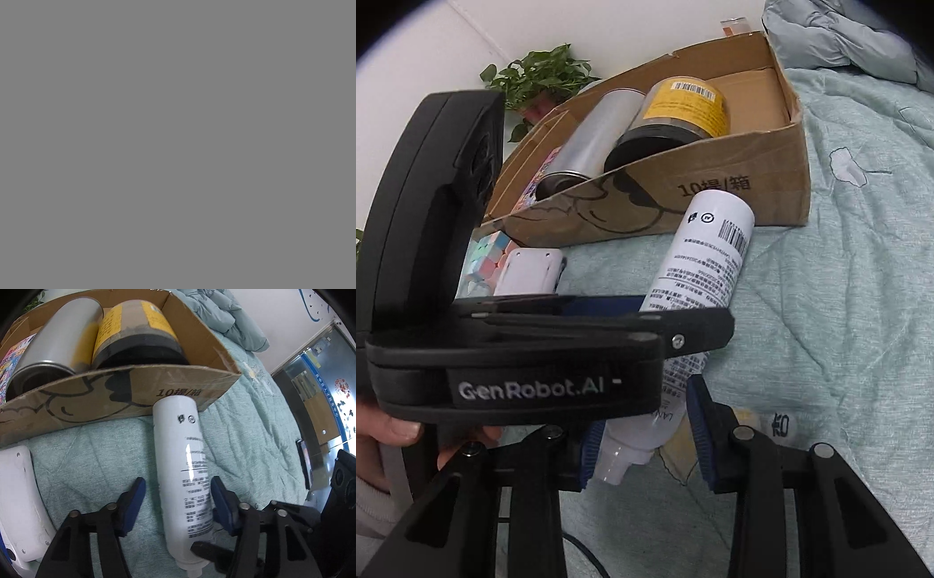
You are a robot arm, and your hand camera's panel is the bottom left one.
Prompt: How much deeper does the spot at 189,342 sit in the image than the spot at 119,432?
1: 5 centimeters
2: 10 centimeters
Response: 1

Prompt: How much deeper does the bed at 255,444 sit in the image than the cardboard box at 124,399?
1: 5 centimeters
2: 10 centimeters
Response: 2

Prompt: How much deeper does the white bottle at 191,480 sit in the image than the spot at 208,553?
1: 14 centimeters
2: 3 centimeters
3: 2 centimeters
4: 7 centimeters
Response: 2

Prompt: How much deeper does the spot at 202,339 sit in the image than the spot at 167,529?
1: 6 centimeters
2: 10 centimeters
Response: 1

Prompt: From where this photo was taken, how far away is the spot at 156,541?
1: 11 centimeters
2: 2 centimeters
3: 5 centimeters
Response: 1

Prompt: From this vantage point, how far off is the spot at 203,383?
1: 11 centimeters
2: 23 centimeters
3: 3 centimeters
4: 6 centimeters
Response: 1

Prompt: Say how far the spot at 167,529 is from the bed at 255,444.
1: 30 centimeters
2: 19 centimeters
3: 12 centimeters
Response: 2

